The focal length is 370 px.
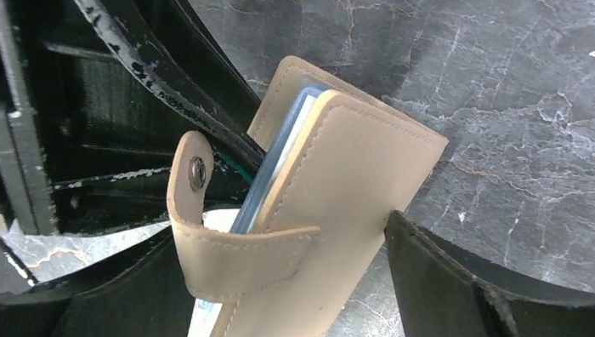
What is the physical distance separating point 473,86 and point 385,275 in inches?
3.57

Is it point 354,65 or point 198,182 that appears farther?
point 354,65

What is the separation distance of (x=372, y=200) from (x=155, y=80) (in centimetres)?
8.4

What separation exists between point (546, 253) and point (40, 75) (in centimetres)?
17.6

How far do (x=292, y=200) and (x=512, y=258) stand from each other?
10.3 centimetres

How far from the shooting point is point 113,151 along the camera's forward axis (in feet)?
0.35

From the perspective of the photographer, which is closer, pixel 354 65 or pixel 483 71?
pixel 483 71

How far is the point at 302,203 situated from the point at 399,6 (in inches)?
4.02

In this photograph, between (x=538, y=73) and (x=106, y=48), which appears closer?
(x=106, y=48)

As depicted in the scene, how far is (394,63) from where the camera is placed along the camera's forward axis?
160 millimetres

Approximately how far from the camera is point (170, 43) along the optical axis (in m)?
0.13

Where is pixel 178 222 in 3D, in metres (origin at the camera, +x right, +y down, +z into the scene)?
(-0.029, 0.013, 0.091)

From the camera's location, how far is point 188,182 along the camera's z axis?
0.340 ft

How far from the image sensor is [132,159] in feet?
0.36

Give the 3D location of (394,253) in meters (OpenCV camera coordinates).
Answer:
(0.036, 0.031, 0.135)

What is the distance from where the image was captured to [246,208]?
110 millimetres

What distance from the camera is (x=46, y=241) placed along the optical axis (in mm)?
267

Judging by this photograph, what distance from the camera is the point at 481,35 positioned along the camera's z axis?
0.15 m

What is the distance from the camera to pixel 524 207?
5.70 inches

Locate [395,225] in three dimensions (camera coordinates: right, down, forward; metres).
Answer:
(0.036, 0.021, 0.134)

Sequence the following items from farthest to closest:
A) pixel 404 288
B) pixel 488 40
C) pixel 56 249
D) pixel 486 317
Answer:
pixel 56 249, pixel 488 40, pixel 404 288, pixel 486 317

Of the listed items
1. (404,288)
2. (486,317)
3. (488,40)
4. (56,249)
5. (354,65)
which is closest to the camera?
(486,317)

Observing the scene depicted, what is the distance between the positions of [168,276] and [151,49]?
0.203 ft
